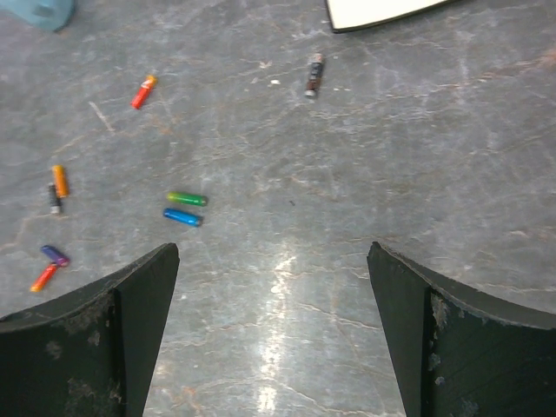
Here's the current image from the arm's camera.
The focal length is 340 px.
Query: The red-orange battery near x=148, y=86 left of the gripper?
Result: yes
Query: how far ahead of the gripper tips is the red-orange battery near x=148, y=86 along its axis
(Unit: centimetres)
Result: Around 27.9 centimetres to go.
